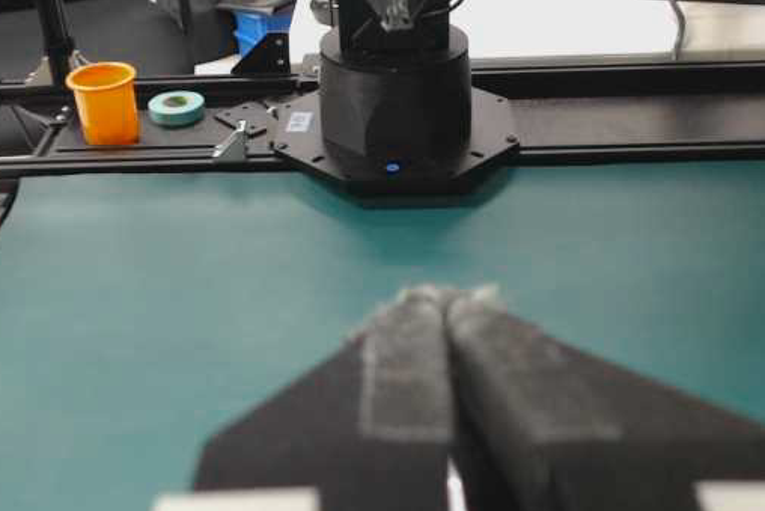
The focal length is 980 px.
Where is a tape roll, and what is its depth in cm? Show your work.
Position in the image: (178, 107)
Endpoints: (148, 109), (204, 109)
Size in pixels = 204 - 148 = 56 px
Real size ~ 4.9 cm
Depth = focal length * real size / size in pixels = 980 * 4.9 / 56 = 85.8 cm
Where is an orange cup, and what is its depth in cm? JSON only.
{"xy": [109, 104], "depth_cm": 82.3}
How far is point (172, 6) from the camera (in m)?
2.114
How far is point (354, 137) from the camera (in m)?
0.763
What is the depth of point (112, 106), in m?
0.825
